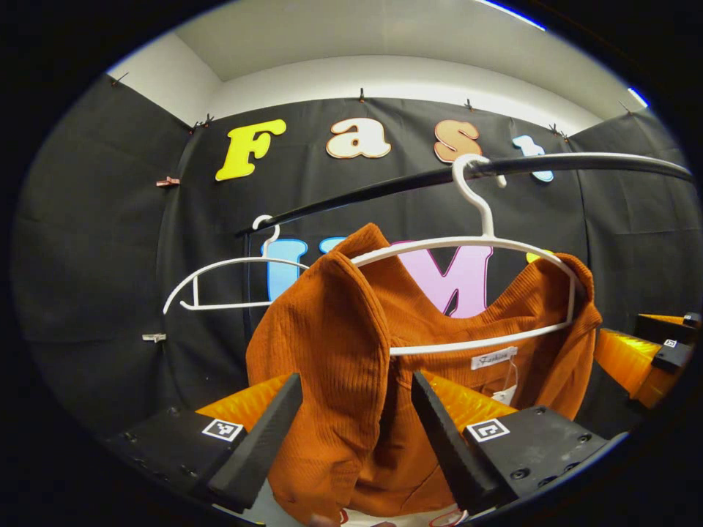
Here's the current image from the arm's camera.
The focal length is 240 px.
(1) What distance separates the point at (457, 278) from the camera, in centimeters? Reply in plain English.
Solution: Measured from the camera, the point at (457, 278) is 63.9 cm away.
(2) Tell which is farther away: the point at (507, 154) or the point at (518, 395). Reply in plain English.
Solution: For the point at (507, 154) versus the point at (518, 395), the deeper object is the point at (507, 154).
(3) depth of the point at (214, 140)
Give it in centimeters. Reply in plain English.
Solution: The z-distance from the camera to the point at (214, 140) is 79.9 cm.
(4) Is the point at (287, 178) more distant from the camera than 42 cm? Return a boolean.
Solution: true
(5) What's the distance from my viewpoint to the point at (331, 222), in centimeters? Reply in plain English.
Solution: Seen from the camera, the point at (331, 222) lies at a depth of 70.6 cm.
